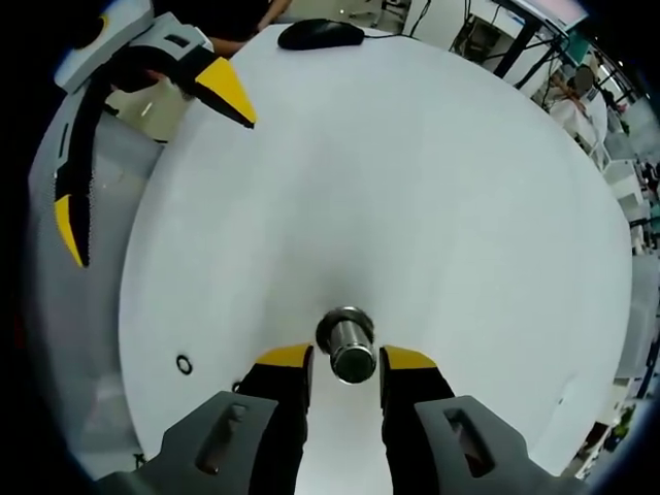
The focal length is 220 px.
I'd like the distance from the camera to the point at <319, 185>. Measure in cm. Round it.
16 centimetres

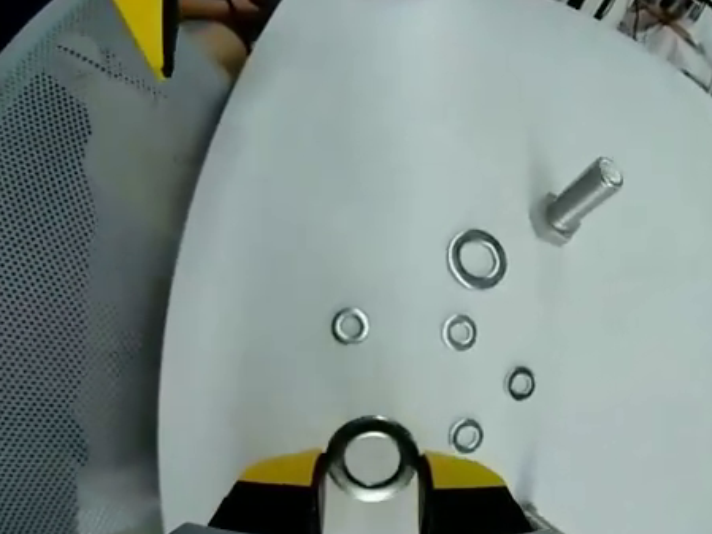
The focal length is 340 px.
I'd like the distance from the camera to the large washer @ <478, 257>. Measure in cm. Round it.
18 centimetres

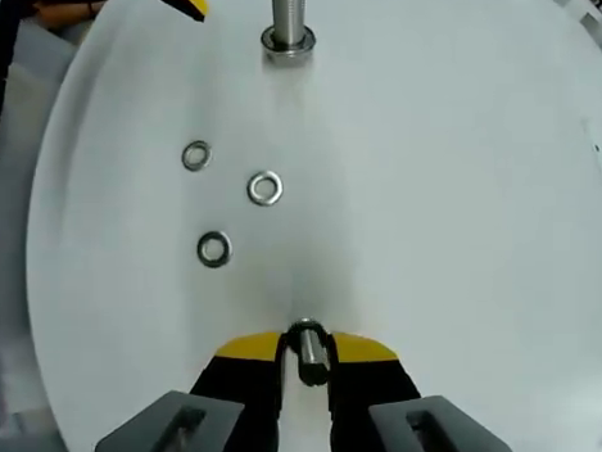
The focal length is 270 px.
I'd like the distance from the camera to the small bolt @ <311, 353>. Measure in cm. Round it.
13 centimetres

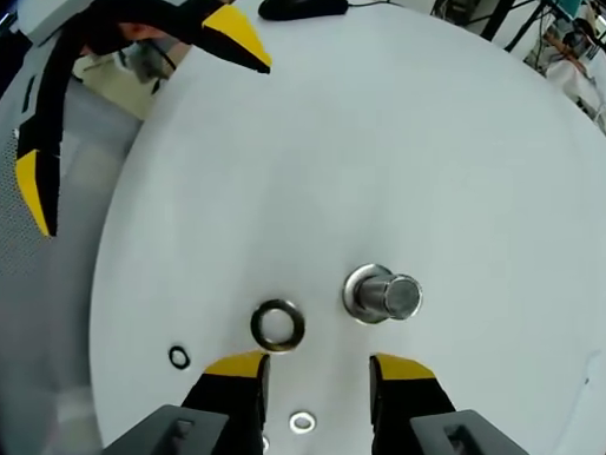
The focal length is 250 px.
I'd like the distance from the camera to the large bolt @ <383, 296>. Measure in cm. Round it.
9 centimetres

